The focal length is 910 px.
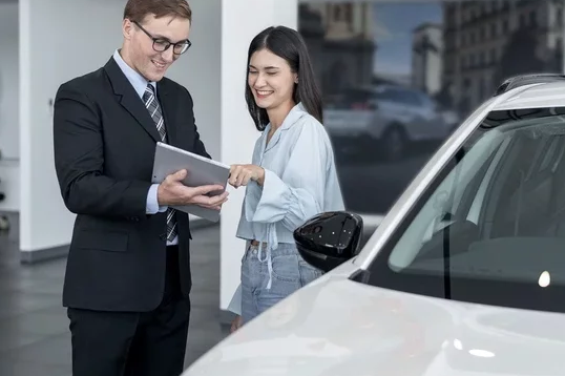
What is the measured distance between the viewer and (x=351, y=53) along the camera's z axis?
11.1 metres

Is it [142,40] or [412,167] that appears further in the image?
[412,167]

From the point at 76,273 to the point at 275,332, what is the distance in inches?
36.0

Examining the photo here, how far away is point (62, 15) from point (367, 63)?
3.88 metres

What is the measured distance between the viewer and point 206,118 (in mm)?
11050

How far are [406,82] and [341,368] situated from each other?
380 inches

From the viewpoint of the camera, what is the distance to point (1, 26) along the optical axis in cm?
1298

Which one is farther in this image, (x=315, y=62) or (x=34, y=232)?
(x=315, y=62)

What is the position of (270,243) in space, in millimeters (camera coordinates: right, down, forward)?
(-34, 156, 2588)

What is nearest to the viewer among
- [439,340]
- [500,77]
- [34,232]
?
[439,340]

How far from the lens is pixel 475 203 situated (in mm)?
2142

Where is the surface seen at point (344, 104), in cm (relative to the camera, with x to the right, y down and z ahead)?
(76, -102, 1113)

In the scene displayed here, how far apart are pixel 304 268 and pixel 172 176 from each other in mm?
536

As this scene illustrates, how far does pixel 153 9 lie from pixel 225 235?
360cm

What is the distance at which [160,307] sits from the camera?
2.56m

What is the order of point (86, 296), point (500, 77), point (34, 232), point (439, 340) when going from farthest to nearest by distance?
1. point (500, 77)
2. point (34, 232)
3. point (86, 296)
4. point (439, 340)

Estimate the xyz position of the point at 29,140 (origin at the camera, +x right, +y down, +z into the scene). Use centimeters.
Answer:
(-236, -45, 857)

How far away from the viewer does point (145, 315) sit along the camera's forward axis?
2503 millimetres

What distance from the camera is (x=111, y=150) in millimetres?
2393

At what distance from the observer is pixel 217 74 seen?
36.8ft

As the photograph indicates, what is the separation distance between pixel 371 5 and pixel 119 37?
313cm

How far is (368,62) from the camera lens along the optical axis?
11.0 m

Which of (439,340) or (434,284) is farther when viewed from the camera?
(434,284)
